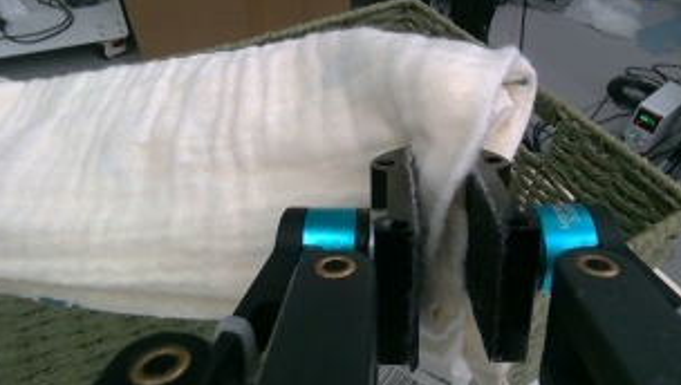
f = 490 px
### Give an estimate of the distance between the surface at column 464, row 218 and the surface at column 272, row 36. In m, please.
Close to 0.276 meters.

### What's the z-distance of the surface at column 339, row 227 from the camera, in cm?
The depth is 8.0 centimeters.

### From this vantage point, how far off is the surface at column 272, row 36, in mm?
The surface at column 272, row 36 sits about 336 millimeters away.

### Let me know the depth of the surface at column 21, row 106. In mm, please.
The surface at column 21, row 106 sits about 161 millimeters away.

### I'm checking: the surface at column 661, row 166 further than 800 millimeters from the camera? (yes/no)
yes

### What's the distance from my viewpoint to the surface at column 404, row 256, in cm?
It's about 7.5 centimeters away.

